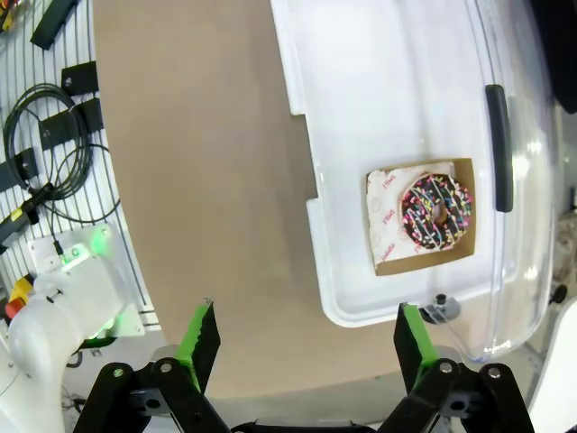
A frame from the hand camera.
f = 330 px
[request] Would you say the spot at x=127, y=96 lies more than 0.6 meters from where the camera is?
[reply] no
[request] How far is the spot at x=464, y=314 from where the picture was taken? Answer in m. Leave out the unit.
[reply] 0.427
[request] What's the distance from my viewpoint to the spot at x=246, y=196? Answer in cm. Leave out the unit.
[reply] 39.7
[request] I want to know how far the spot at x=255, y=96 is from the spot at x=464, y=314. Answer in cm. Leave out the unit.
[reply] 41.8
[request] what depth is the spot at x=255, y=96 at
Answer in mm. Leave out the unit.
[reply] 367
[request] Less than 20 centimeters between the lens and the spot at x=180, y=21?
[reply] no
